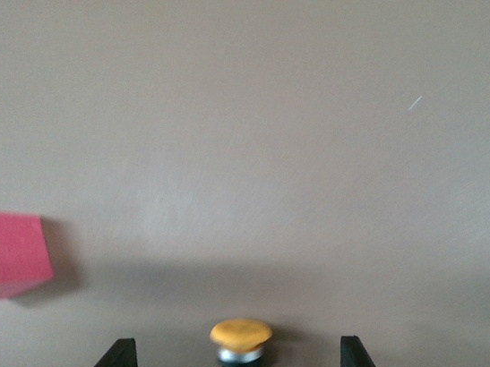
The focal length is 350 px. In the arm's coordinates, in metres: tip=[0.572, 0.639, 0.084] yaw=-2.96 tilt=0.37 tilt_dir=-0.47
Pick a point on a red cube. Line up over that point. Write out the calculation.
Red cube: at (12, 263)
Where the gripper would land: (281, 312)
Offset right in the picture ≈ -0.204 m
Offset up in the picture ≈ 0.036 m
Picture right, in the arm's axes = (cos(yaw), sin(yaw)) = (cos(-2.96), sin(-2.96)) = (-0.984, -0.181)
Picture up, in the arm's axes = (-sin(yaw), cos(yaw)) = (0.181, -0.984)
Move = offset right * picture right + offset up * picture up = -0.204 * (-0.984, -0.181) + 0.036 * (0.181, -0.984) = (0.207, 0.002) m
New position = tip + move = (0.572, 0.639) + (0.207, 0.002) = (0.779, 0.641) m
Length of the move = sqrt(0.207^2 + 0.002^2) = 0.207 m
Lined up already (within 0.02 m)? 0.207 >= 0.02, so no
